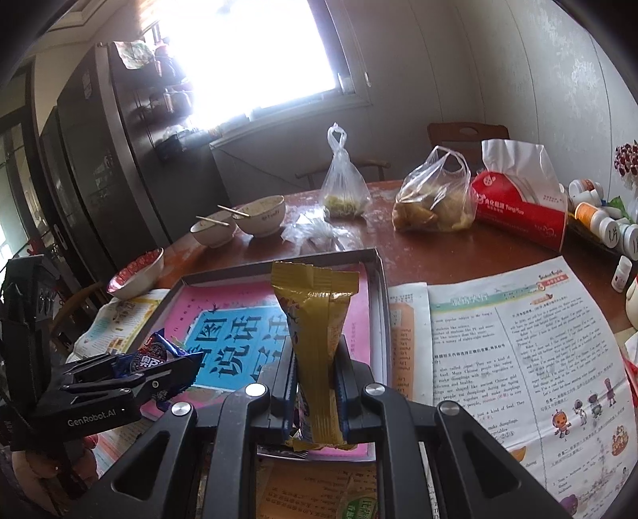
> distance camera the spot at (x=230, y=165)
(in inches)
approximately 49.1 in
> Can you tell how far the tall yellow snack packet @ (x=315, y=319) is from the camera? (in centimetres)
approximately 9.9 cm
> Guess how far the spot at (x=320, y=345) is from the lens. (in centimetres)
approximately 9.8 cm
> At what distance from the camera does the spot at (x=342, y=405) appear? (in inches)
approximately 3.0 in
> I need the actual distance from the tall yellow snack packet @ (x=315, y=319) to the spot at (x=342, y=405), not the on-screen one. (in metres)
approximately 0.037 m
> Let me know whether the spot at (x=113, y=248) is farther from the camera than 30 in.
yes
